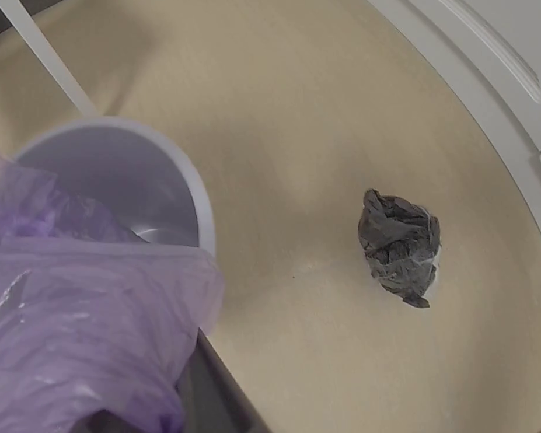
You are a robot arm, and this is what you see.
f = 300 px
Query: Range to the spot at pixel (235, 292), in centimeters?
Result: Approx. 41.3 centimeters
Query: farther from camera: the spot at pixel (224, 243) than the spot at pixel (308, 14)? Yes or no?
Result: No
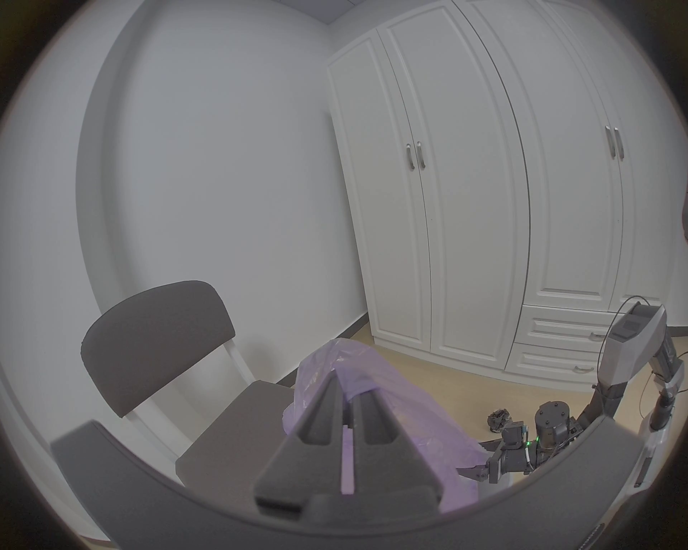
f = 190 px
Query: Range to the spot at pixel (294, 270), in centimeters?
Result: Approx. 96.3 centimeters
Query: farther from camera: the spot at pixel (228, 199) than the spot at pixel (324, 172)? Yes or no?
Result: No
